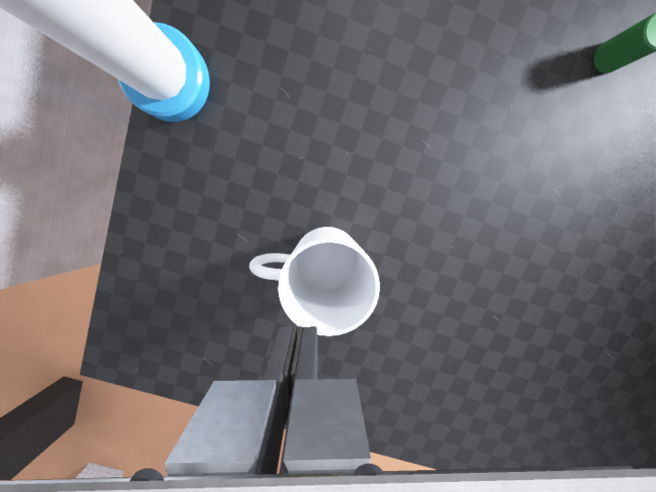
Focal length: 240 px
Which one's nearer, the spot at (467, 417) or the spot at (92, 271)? The spot at (467, 417)
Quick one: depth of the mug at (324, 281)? 308 millimeters
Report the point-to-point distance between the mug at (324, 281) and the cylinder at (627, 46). 406 millimeters
